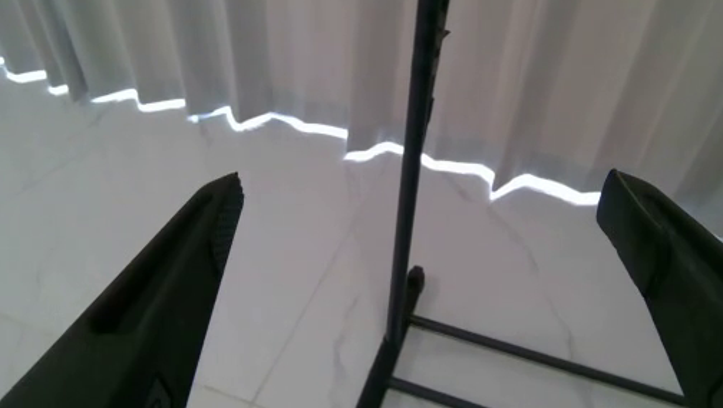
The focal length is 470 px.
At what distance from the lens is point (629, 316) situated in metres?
0.955

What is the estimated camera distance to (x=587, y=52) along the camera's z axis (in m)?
1.076

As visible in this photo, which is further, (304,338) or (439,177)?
(439,177)

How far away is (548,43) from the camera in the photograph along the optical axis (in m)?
1.074

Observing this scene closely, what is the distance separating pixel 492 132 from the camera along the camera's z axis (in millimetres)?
1253

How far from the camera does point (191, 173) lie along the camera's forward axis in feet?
4.151

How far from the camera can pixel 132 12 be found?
1.343 m

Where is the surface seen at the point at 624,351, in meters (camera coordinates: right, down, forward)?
(0.519, 0.290, 0.890)

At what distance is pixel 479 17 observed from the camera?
1110 millimetres

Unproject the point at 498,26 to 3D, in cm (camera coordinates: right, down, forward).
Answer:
(33.3, -42.8, 110.8)

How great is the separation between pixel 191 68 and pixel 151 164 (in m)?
0.316

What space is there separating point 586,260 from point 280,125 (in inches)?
37.56

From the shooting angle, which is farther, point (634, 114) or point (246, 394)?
point (634, 114)

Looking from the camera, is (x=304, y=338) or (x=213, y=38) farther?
(x=213, y=38)

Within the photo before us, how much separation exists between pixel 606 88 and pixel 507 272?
1.681 ft

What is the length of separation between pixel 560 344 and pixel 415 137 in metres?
0.606

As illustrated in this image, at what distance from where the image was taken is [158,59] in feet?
4.679

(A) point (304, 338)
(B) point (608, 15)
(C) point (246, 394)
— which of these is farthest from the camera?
(B) point (608, 15)

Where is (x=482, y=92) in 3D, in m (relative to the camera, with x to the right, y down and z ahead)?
(0.323, -0.293, 1.217)

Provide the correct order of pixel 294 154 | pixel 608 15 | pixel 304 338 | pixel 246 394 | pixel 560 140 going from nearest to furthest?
pixel 246 394
pixel 304 338
pixel 608 15
pixel 560 140
pixel 294 154

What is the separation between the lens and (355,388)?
32.23 inches

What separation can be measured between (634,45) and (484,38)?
0.340m

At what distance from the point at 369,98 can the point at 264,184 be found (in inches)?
14.56
